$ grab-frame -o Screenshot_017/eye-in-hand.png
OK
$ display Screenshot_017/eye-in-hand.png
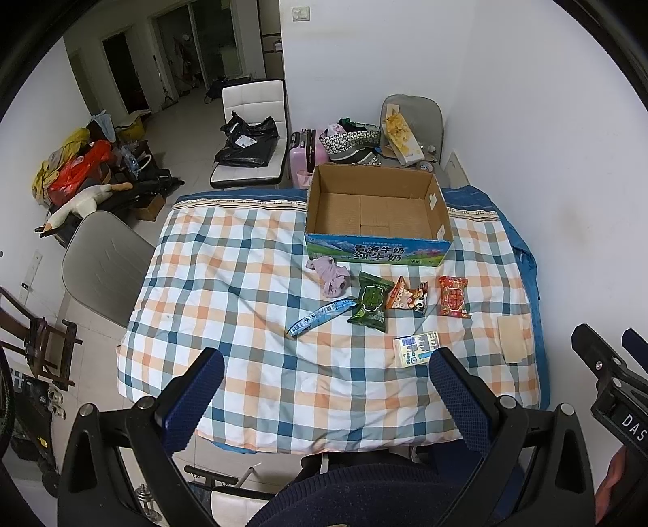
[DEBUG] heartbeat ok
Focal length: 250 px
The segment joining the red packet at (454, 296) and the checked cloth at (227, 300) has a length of 542 mm.
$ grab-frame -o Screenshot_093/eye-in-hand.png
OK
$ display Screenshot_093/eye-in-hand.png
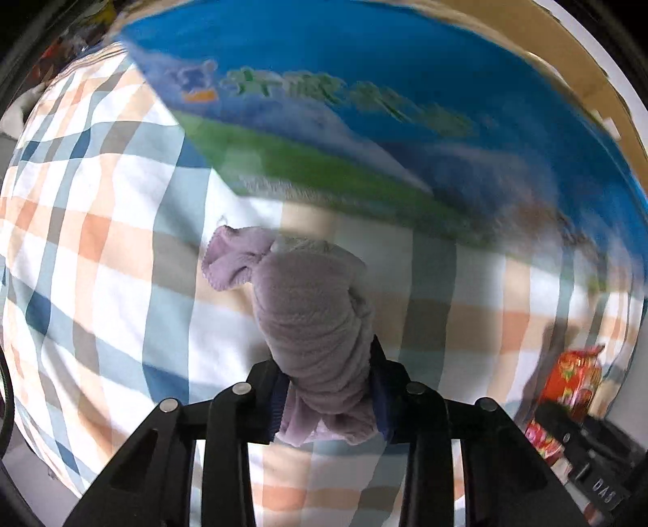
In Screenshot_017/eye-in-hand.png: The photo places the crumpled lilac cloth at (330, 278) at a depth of 572 mm.
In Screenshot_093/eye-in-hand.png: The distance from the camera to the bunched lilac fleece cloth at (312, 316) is 84 mm.
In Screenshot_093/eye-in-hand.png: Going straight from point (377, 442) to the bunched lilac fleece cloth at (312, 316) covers 96 mm.
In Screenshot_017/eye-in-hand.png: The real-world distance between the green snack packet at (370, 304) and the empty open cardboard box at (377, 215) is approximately 261 mm.
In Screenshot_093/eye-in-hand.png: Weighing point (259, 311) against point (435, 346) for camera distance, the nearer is point (259, 311).
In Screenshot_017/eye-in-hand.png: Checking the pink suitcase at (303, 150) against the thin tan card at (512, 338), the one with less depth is the thin tan card.
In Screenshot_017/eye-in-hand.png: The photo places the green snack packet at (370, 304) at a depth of 547 mm.
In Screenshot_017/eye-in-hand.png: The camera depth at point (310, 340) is 518 mm.
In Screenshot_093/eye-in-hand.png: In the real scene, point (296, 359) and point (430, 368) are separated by 80 mm, point to point.
